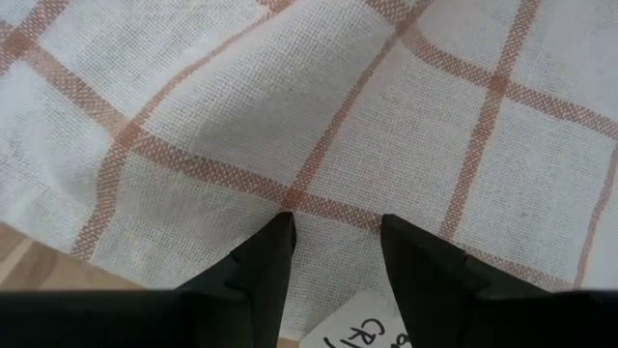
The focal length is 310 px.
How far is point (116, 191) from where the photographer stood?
9.6cm

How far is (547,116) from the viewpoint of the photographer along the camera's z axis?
117mm

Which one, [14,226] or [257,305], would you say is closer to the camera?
[257,305]

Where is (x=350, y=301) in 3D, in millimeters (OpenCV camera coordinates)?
(14, 44, 112)

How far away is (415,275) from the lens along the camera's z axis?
8.0 cm

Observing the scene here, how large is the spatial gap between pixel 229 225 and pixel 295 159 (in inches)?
1.24

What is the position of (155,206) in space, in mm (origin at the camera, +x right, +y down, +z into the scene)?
(-49, 9, 98)

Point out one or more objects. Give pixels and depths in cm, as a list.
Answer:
- white tag (352, 328): 11.3 cm

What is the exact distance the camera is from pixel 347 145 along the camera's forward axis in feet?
0.360

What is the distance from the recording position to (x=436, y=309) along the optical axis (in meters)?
0.070

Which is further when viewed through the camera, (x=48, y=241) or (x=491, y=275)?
(x=48, y=241)

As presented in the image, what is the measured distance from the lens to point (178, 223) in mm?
101

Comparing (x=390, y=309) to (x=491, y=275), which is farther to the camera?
(x=390, y=309)

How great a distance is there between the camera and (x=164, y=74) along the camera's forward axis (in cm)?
9.7

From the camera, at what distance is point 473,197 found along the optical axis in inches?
4.53

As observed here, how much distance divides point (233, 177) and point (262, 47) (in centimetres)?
4.0

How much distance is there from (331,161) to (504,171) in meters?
0.066

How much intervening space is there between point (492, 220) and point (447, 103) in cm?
4.7
